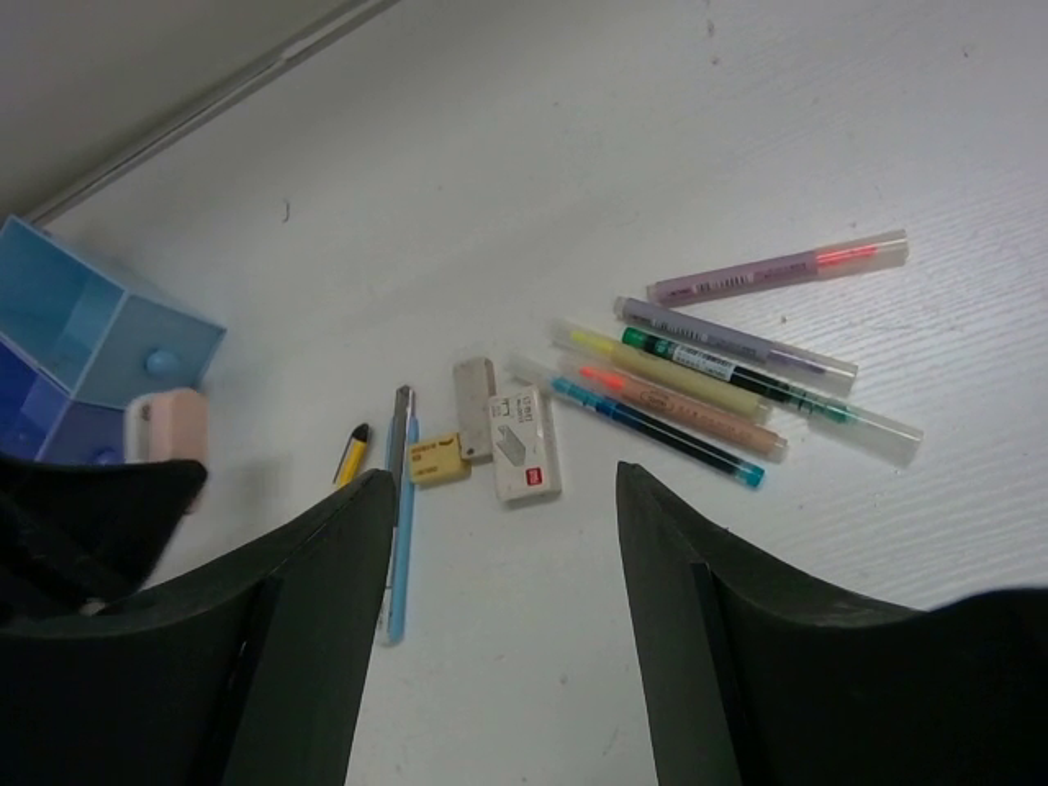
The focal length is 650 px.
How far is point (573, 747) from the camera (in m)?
0.30
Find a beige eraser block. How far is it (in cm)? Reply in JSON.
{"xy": [434, 459], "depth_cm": 35.2}
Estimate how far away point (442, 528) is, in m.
0.35
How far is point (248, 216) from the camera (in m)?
0.47
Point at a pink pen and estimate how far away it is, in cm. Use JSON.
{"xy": [878, 252], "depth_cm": 29.3}
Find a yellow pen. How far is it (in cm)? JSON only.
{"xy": [354, 451], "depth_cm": 37.4}
